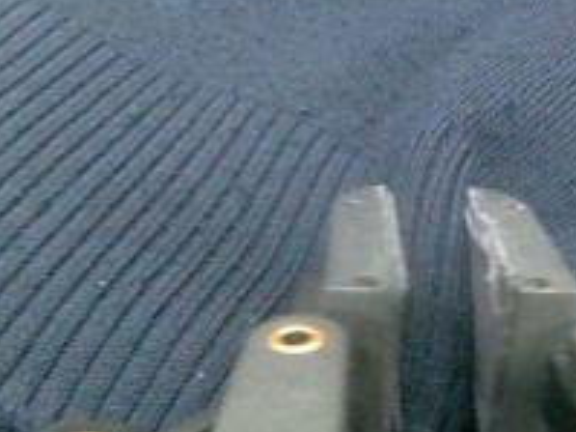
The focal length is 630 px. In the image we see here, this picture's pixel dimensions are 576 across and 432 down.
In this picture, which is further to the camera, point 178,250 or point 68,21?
point 68,21

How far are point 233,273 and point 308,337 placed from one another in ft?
0.142

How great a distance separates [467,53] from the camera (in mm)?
158

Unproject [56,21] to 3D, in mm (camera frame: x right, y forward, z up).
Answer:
(-50, 145, 42)

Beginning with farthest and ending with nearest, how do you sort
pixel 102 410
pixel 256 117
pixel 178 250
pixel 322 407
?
pixel 256 117 → pixel 178 250 → pixel 102 410 → pixel 322 407

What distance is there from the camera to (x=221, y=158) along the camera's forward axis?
134 millimetres

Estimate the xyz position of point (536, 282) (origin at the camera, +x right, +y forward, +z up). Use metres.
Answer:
(0.031, 0.075, -0.008)

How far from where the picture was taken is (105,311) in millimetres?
105

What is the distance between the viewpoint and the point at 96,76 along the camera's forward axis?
0.142 metres

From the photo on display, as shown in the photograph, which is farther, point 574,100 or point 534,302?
point 574,100

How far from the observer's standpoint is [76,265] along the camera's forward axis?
0.360ft

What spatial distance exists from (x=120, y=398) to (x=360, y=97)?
88mm

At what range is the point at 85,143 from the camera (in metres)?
0.129

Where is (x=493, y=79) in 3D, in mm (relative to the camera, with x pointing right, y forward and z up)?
(51, 150, 34)

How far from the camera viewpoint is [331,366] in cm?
6.6

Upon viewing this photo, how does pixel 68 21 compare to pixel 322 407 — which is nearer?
pixel 322 407

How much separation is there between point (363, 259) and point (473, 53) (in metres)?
0.097

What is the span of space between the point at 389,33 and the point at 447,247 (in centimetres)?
7.8

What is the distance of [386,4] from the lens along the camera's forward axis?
0.170 m

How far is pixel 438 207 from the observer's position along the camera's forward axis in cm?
11.5

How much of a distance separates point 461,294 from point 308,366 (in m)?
0.042

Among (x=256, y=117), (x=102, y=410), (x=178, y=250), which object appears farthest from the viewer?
(x=256, y=117)

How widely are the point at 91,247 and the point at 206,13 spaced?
0.259 feet
